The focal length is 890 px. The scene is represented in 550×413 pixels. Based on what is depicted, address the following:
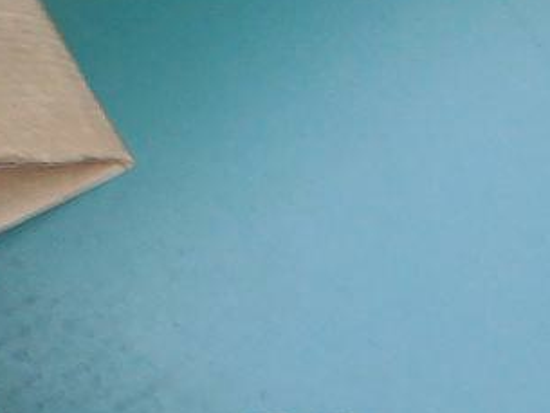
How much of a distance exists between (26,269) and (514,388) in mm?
190

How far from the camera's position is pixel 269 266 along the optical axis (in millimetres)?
325

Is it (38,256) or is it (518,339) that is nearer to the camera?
(38,256)

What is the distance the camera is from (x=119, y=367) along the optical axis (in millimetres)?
300

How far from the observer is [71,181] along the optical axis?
0.310 meters

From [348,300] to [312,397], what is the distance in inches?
1.54

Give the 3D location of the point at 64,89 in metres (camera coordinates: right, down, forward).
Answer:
(-0.074, -0.041, 0.316)

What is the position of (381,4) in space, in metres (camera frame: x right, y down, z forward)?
(0.043, -0.082, 0.367)

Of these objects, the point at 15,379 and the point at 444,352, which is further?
the point at 444,352

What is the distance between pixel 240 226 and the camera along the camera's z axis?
325 millimetres

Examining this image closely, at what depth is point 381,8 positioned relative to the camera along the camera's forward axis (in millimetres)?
366

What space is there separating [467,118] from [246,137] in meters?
0.097

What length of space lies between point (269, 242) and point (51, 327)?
8.3cm

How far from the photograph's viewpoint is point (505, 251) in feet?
1.175

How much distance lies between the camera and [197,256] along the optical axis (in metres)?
0.317

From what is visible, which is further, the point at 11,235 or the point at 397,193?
the point at 397,193

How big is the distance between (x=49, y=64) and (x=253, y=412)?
14.1 cm

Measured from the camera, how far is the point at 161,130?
1.064 feet

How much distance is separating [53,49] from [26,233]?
0.067 m

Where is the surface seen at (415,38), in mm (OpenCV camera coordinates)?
(58, -69, 368)

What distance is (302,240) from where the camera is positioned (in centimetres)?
33.1
